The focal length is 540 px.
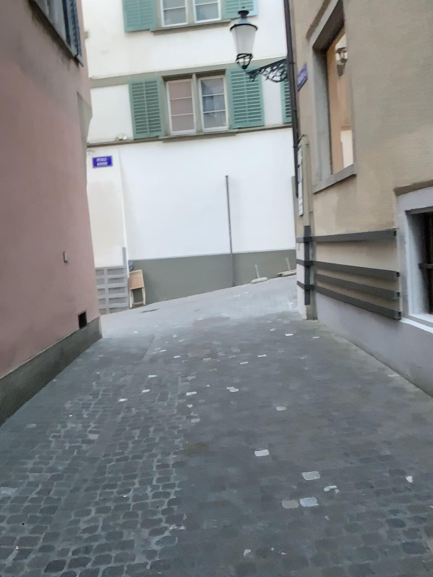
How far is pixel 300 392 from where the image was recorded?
4676mm

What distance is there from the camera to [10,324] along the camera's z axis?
4703 mm

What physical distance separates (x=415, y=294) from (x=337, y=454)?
2.01m

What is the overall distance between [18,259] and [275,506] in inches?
129

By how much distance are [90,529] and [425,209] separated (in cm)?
344

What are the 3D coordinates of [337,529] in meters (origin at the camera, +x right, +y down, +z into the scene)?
(0.57, 1.13, 2.53)

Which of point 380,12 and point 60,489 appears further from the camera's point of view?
point 380,12

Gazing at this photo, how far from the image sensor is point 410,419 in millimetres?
3740

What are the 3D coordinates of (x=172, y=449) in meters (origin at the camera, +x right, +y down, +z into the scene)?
(-0.30, 1.11, 3.74)

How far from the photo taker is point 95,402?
4.92 m

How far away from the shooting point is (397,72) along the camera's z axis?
4.39 metres

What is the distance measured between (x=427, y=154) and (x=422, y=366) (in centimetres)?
166

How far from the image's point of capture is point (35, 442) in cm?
401

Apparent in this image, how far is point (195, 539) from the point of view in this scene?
258cm

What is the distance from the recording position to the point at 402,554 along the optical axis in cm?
229

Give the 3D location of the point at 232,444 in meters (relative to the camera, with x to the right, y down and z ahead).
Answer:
(0.11, 1.07, 3.70)

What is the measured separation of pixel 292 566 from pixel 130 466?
4.95ft

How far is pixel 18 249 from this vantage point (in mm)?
4911

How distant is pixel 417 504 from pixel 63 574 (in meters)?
1.71
